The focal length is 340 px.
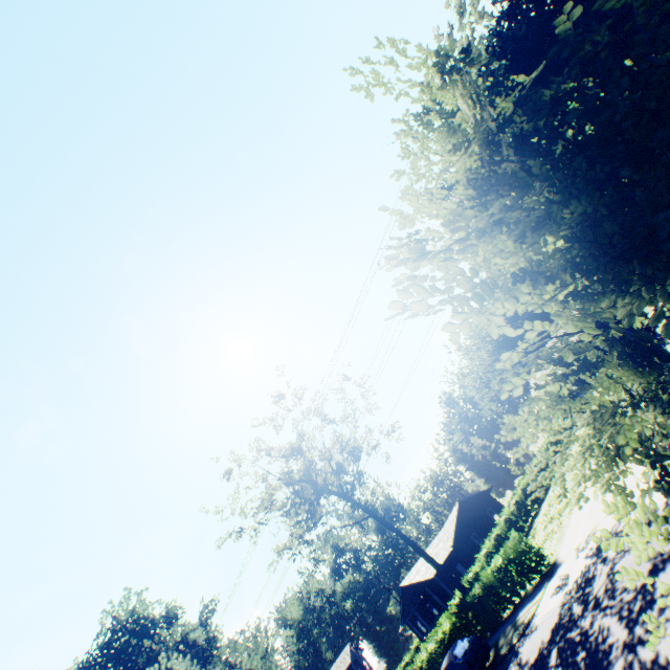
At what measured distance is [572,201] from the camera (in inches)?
57.1

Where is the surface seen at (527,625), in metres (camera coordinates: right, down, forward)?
(8.73, 13.20, 15.23)

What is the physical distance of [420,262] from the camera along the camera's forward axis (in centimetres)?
144

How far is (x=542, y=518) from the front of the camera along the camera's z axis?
2839 cm

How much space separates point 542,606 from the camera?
14852 mm

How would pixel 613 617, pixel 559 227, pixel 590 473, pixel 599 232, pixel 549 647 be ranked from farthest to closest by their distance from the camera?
pixel 549 647, pixel 613 617, pixel 599 232, pixel 559 227, pixel 590 473

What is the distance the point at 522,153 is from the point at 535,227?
25.8 inches

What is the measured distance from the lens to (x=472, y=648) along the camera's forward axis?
16.9 metres

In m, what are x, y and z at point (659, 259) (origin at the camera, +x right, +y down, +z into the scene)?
(1.40, -0.33, 1.45)

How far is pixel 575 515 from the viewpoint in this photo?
19203mm

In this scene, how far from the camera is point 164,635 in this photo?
125 ft

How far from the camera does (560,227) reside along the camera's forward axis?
5.22 ft

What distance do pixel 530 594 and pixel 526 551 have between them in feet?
6.55

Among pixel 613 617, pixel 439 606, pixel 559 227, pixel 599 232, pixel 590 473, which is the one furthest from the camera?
pixel 439 606

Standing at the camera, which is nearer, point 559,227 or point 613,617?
point 559,227

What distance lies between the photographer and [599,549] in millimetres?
12672

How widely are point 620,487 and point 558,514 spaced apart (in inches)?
1101

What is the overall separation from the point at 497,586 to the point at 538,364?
80.8 ft

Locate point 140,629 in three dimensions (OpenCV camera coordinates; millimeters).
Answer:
(-20869, 31669, 36000)

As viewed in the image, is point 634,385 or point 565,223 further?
point 634,385

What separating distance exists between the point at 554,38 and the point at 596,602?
143 ft

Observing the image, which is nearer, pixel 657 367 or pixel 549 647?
pixel 657 367

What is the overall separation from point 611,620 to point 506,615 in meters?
14.8
